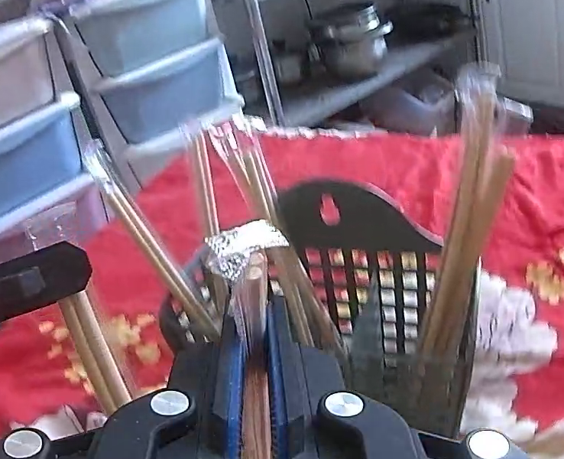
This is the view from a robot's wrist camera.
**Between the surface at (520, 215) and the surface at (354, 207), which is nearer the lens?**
The surface at (354, 207).

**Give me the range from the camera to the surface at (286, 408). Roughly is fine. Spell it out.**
Eighty-two millimetres.

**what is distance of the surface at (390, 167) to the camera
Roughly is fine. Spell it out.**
Five hundred seventy-two millimetres.

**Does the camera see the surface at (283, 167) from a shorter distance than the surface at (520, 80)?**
Yes.

